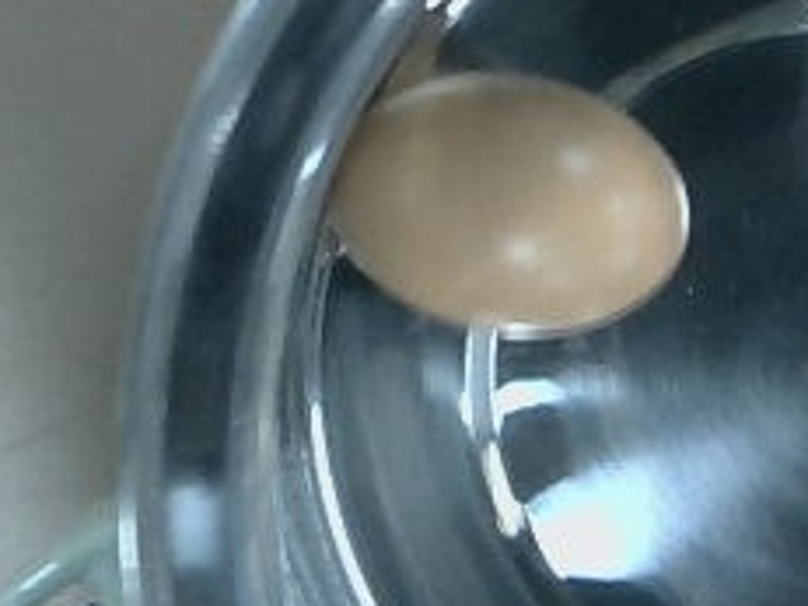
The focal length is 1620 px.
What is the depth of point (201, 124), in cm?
20.8
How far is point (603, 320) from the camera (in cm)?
29.3
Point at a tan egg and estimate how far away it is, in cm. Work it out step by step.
Position in the image: (501, 201)
Edges: (498, 323), (522, 79)
Apparent size = √((522 - 498)² + (323 - 79)²) = 245 px
True size ≈ 4.1 cm
Distance = focal length · true size / apparent size = 1620 · 4.1 / 245 = 27.1 cm
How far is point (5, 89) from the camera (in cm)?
33.3
